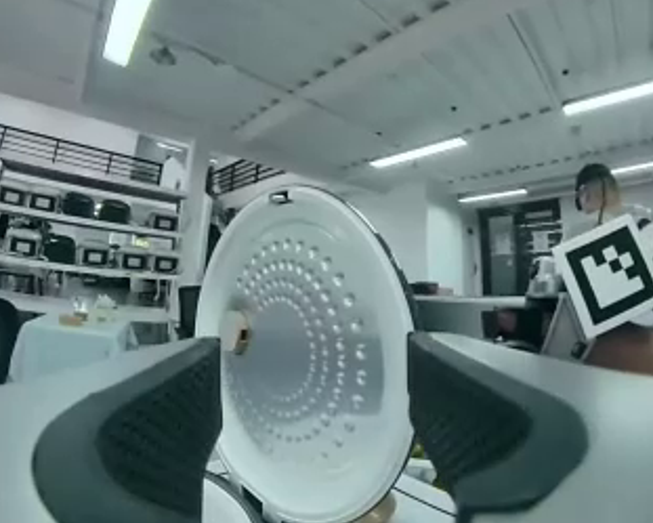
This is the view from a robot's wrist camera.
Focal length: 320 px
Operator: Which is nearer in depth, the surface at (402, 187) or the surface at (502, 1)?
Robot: The surface at (502, 1)
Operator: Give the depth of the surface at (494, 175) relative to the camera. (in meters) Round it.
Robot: 4.6 m
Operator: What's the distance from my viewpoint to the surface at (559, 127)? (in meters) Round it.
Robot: 3.0 m
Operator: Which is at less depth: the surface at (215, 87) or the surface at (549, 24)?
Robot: The surface at (549, 24)
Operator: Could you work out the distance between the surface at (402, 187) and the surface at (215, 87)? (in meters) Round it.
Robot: 3.0 m
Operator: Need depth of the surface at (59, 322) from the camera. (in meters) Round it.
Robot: 1.8 m
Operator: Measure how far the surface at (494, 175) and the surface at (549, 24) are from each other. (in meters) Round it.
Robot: 3.3 m
